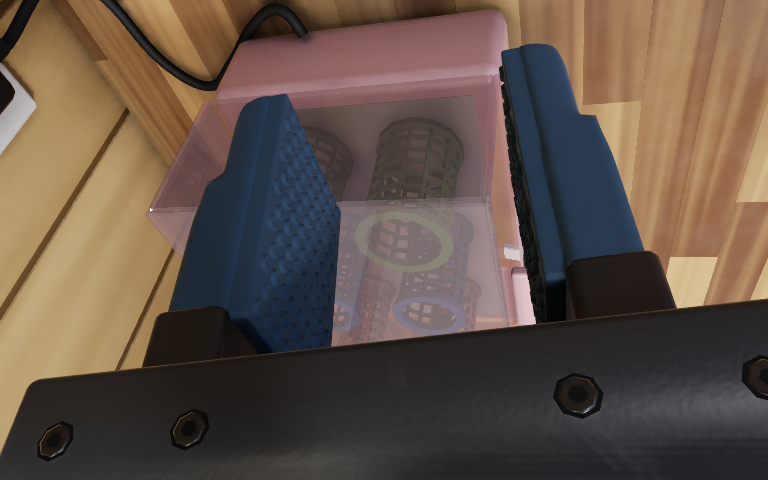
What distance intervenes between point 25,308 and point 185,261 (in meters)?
0.282

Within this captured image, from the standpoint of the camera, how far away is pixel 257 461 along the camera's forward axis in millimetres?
65

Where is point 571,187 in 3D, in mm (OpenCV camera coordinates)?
(27, -7, 86)

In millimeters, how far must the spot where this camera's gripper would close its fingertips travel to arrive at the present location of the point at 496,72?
158

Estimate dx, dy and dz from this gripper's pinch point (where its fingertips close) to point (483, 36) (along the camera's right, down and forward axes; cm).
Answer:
(4.1, -7.5, 15.4)

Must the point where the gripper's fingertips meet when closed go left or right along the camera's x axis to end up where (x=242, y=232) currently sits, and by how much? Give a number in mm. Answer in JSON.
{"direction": "left", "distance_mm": 28}

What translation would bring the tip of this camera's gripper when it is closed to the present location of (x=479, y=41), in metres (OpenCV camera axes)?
(0.039, -0.072, 0.152)

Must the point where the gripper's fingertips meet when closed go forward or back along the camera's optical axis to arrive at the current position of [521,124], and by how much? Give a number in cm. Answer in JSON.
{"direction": "back", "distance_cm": 3.2}

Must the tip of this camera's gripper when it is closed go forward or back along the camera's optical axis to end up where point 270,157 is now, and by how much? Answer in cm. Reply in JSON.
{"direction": "back", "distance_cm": 2.2}

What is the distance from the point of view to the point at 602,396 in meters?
0.060

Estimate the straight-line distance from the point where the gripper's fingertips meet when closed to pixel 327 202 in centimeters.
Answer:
2.3

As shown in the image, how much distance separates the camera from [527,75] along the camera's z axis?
10.4 cm

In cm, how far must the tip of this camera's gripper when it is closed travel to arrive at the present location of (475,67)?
15.7

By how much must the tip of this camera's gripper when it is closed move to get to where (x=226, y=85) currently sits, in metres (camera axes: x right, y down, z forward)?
(-0.087, -0.059, 0.181)

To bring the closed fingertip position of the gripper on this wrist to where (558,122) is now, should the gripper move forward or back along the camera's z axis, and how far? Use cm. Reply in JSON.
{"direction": "back", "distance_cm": 3.5}

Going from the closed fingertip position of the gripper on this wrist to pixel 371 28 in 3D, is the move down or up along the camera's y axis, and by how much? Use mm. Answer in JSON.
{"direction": "up", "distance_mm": 89}

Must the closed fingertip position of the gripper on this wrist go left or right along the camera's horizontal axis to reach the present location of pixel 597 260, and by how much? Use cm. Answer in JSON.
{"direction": "right", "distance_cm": 2.2}

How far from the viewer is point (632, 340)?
2.48 inches
